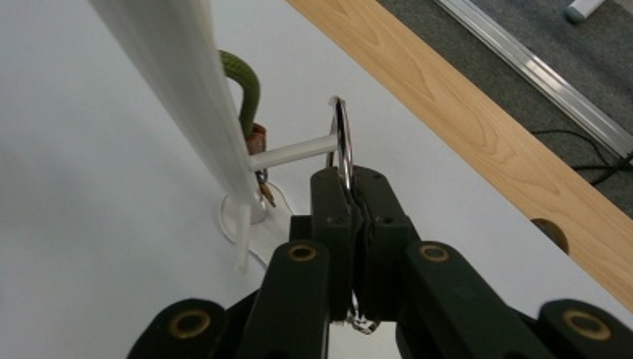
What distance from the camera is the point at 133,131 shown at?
1.026 ft

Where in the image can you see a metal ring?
(343, 139)

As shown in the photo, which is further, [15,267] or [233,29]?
[233,29]

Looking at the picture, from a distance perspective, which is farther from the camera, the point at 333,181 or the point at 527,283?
the point at 527,283

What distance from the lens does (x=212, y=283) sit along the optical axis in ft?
0.931

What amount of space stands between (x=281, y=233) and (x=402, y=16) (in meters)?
1.058

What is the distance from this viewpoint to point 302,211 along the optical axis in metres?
0.304

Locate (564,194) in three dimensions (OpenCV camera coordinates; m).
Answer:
(0.246, 0.015, 0.346)

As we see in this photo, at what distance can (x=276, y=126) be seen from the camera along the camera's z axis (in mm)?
324

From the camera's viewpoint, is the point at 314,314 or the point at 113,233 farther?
the point at 113,233

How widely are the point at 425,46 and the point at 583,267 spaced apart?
0.883ft

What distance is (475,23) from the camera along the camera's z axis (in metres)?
1.118

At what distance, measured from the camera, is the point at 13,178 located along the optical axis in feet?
0.968

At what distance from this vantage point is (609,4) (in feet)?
3.895

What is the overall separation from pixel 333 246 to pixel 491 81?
1.177m

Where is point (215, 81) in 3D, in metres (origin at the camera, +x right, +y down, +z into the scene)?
(-0.028, -0.027, 0.097)

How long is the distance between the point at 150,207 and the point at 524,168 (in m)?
0.354

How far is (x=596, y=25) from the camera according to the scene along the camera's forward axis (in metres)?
1.161
